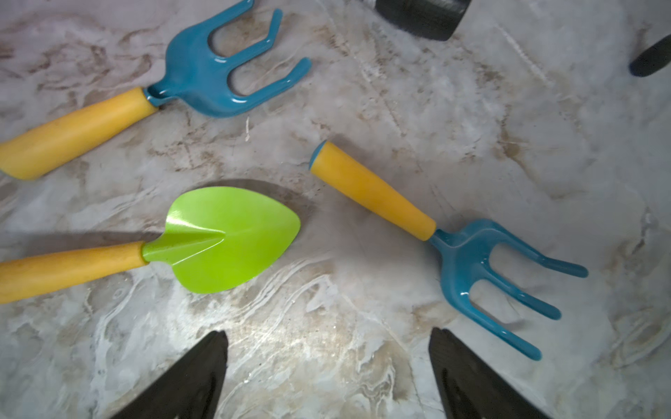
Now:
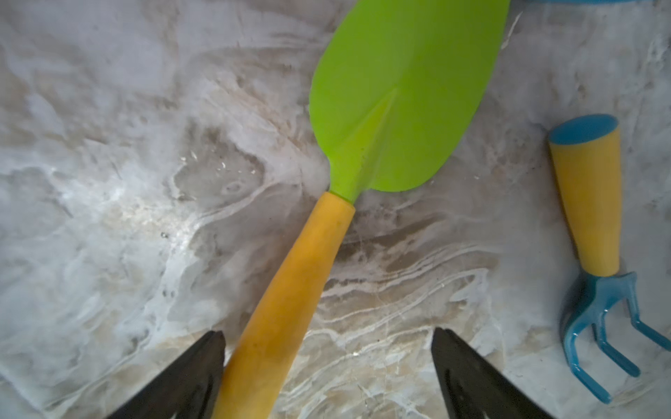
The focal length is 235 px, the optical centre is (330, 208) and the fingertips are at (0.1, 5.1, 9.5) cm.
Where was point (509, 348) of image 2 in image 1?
[401, 335]
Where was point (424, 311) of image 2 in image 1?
[288, 328]
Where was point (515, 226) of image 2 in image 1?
[331, 233]
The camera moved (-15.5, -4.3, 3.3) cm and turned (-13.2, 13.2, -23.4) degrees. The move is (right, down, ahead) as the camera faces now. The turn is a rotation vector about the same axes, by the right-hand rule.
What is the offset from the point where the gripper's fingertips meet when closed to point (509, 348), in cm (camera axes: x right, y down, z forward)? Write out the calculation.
Match in image 1: (401, 335)
Lens distortion: small
Without the rotation = (401, 335) rotated by (13.2, -13.2, 23.4) degrees = (303, 276)
Shift in x = 303 - 509 = -206 px
Pixels from centre = 303 - 330 = -27 px
Depth = (focal length * move right - pixels from centre * move ahead) / shift = (235 * (-15.5) - (-27) * 3.3) / (-206) = (-3642.5 - (-89.1)) / (-206) = -3553.4 / (-206) = 17.2 cm
Right of the camera ≈ 13.1 cm
Down from the camera ≈ 9.6 cm
From the fingertips = (right, down, depth) - fingertips = (13.1, 9.6, 17.2) - (0.1, 5.1, 9.5) = (13.0, 4.5, 7.7) cm
Between the fingers? no
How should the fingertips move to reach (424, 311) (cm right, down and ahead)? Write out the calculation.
Match in image 1: (288, 328)
Lens distortion: small
Without the rotation = (288, 328) rotated by (13.2, -13.2, 23.4) degrees = (200, 238)
Shift in x = 200 - 424 = -224 px
Pixels from centre = 200 - 330 = -130 px
Depth = (focal length * move right - pixels from centre * move ahead) / shift = (235 * (-15.5) - (-130) * 3.3) / (-224) = (-3642.5 - (-429)) / (-224) = -3213.5 / (-224) = 14.3 cm
Right of the camera ≈ 5.7 cm
Down from the camera ≈ 5.9 cm
From the fingertips = (right, down, depth) - fingertips = (5.7, 5.9, 14.3) - (0.1, 5.1, 9.5) = (5.6, 0.8, 4.8) cm
Between the fingers? no
